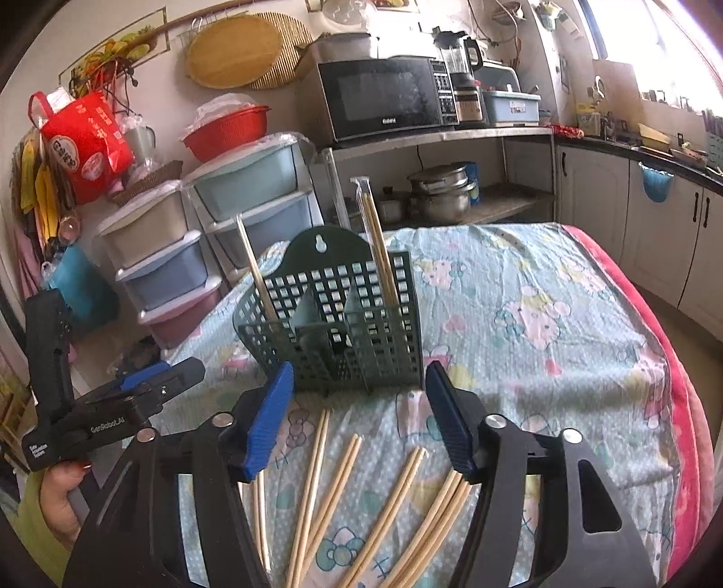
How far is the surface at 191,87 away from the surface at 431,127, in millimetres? 916 mm.
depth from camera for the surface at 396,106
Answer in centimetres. 70.6 cm.
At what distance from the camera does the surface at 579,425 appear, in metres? 0.175 m.
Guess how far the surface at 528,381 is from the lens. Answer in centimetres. 22.8 cm.
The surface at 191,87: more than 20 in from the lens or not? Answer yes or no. Yes.
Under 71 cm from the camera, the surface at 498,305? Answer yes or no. Yes.
